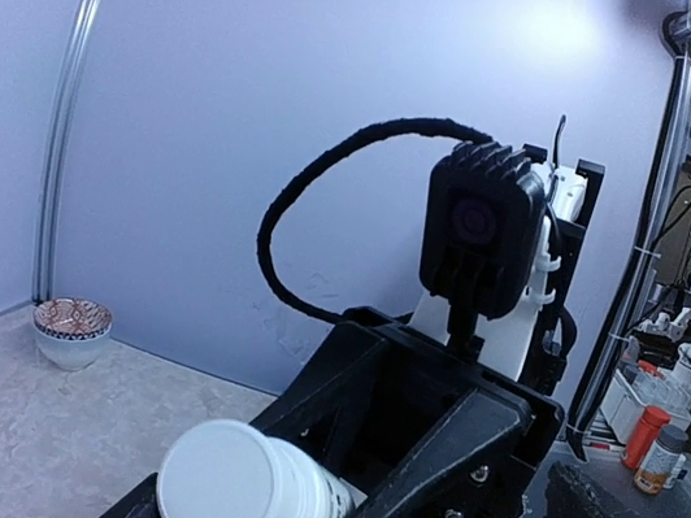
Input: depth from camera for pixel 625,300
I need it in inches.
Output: 24.9 inches.
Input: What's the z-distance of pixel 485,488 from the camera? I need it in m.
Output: 0.143 meters.
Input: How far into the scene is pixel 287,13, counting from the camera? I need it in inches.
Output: 25.3 inches.
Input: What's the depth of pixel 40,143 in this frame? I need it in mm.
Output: 682 millimeters.
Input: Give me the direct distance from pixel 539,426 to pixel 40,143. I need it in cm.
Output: 86.0 centimeters.
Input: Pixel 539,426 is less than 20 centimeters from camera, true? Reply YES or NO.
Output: YES.
